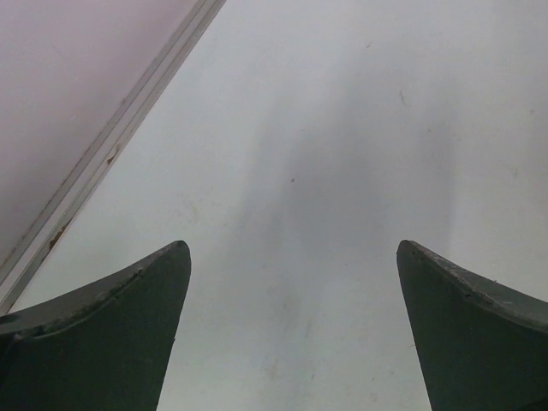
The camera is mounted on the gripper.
From the surface at 327,99 to the surface at 315,74 it is 3.5 centimetres.
Between the surface at 54,197 and the surface at 324,196, the distance is 23.2 centimetres.
For the surface at 125,211 versus the surface at 128,32, closer to the camera is the surface at 125,211.
Seen from the camera, the surface at 124,319 lies at a depth of 9.9 centimetres.
From the camera, the surface at 54,197 is more distant than the surface at 324,196 by 6.1 centimetres.
